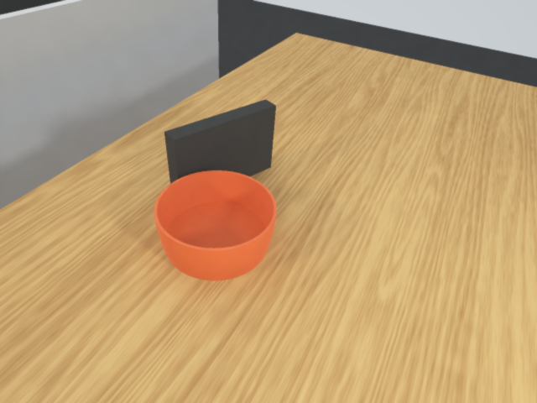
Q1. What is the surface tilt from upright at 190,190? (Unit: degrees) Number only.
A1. 5

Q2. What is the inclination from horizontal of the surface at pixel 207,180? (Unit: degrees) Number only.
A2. 87

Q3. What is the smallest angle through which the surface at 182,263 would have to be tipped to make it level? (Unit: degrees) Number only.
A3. 82

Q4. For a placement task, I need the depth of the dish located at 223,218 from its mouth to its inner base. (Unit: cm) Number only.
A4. 4.4

